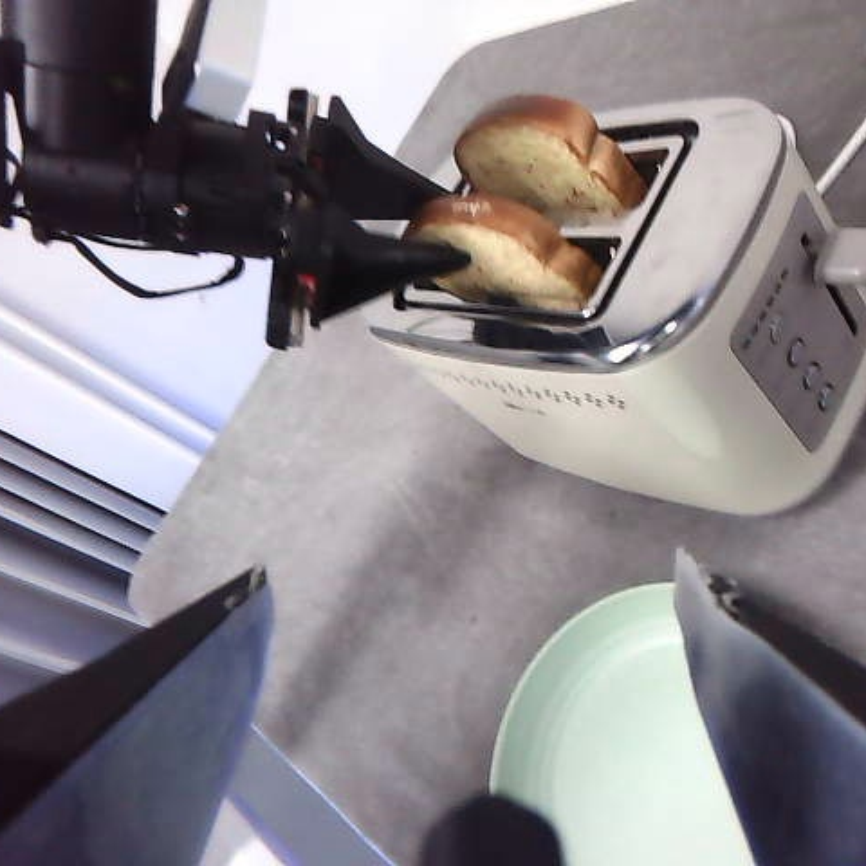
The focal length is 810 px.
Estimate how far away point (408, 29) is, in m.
1.10
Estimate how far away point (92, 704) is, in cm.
8.5
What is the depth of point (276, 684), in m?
0.66
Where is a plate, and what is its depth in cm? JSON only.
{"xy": [603, 749], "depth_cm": 45.4}
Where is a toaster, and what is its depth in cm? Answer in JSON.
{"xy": [708, 383], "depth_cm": 35.8}
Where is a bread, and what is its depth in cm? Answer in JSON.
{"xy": [524, 262], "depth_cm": 38.0}
